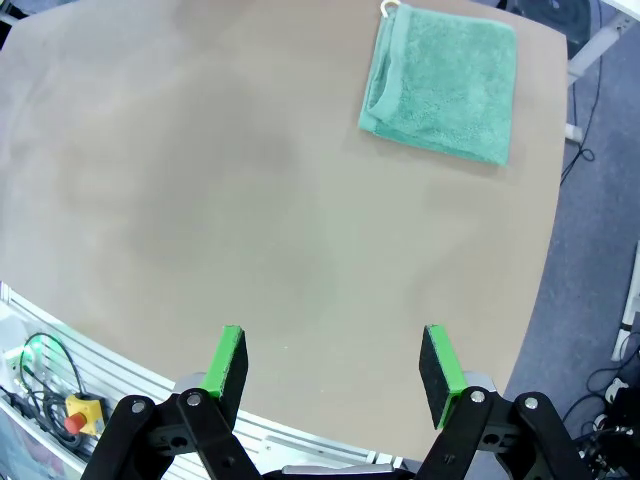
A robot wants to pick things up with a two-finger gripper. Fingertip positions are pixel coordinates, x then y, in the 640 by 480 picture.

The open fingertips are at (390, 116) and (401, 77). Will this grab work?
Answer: No

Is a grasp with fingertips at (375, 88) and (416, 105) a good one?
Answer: Yes

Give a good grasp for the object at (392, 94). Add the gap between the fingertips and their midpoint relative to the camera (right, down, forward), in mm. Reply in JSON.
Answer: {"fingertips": [[376, 86], [418, 98]], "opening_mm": 48, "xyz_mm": [83, -171, 368]}

